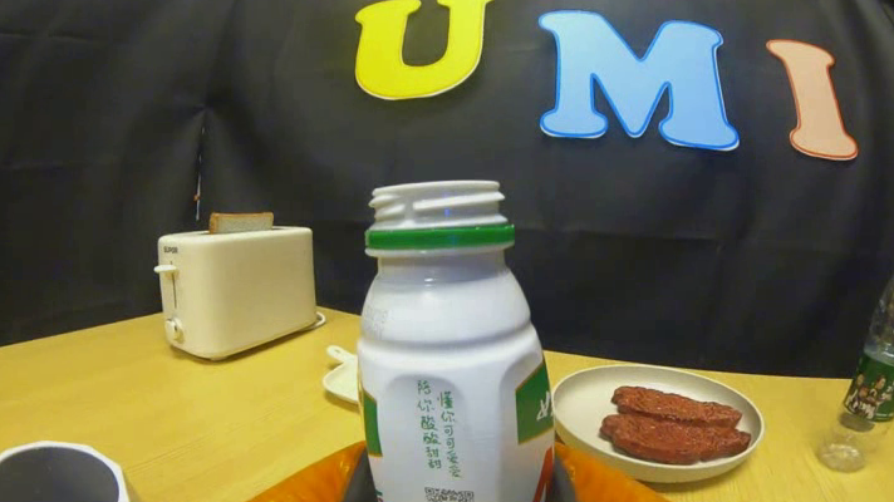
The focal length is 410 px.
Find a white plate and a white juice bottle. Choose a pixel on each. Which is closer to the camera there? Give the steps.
White plate: pixel (580, 402), depth ≈ 35.4 cm
White juice bottle: pixel (455, 408), depth ≈ 8.7 cm
Comparison: 8.7 < 35.4
Closer to the camera: white juice bottle
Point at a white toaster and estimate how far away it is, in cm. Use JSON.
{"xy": [235, 289], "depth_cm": 45.9}
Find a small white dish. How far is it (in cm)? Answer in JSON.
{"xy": [342, 377], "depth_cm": 41.0}
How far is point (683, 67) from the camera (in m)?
0.511
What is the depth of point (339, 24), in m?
0.708
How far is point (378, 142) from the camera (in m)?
0.720
